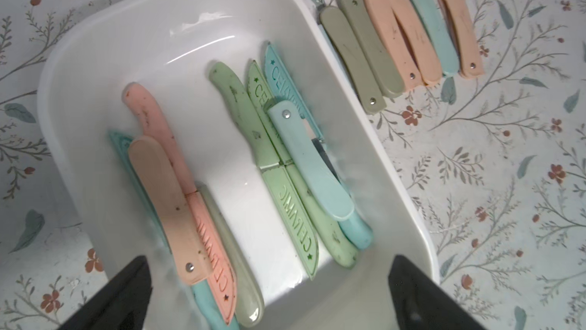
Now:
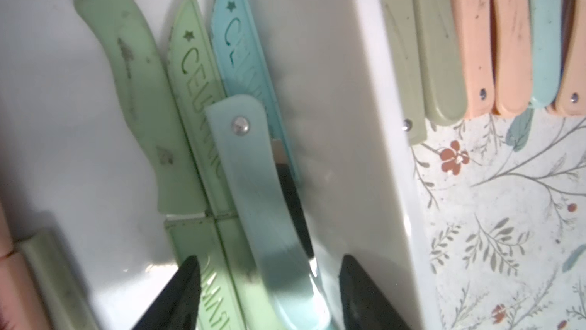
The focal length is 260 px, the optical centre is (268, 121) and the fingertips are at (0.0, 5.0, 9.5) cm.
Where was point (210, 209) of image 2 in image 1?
[281, 160]
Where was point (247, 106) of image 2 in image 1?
[287, 105]
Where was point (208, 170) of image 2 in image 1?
[276, 140]
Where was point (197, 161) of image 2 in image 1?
[270, 136]
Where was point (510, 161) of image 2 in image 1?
[449, 111]
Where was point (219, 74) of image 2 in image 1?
[273, 94]
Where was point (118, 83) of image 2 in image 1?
[230, 106]
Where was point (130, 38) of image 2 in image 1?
[234, 85]
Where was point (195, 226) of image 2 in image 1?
[276, 169]
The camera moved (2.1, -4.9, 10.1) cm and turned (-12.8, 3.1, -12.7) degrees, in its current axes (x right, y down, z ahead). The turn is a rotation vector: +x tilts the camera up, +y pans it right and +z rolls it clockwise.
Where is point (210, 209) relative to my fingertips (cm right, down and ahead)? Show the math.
Same point in image 1: (281, 160)
Lens distortion: small
With the camera's turn undone = (281, 160) rotated by (12.8, -3.1, 12.7) degrees = (265, 102)
Parallax in y = 102 - 209 = -107 px
Pixels from centre = 102 - 121 = -19 px
Depth = (focal length * move down - pixels from centre * move ahead) / parallax = (260 * (-4.9) - (-19) * 10.1) / (-107) = (-1274 - (-191.9)) / (-107) = -1082.1 / (-107) = 10.1 cm
Right of the camera ≈ -2.2 cm
Down from the camera ≈ 3.2 cm
Offset = (right, down, depth) - fingertips = (-2.2, 3.2, 10.1) - (0.0, 5.0, 9.5) = (-2.2, -1.8, 0.6) cm
Would the fingertips close on that exact spot? maybe
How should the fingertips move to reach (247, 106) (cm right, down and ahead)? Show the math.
Same point in image 1: (287, 105)
Lens distortion: small
With the camera's turn undone = (287, 105) rotated by (12.8, -3.1, 12.7) degrees = (283, 49)
Parallax in y = 49 - 106 = -57 px
Pixels from centre = 49 - 121 = -72 px
Depth = (focal length * move down - pixels from centre * move ahead) / parallax = (260 * (-4.9) - (-72) * 10.1) / (-57) = (-1274 - (-727.2)) / (-57) = -546.8 / (-57) = 9.6 cm
Right of the camera = (x - centre x) * depth / focal length = (247 - 268) * 9.6 / 260 = -0.8 cm
Down from the camera = (y - centre y) * depth / focal length = (106 - 121) * 9.6 / 260 = -0.6 cm
Offset = (right, down, depth) - fingertips = (-0.8, -0.6, 9.6) - (0.0, 5.0, 9.5) = (-0.8, -5.6, 0.1) cm
Would the fingertips close on that exact spot? no
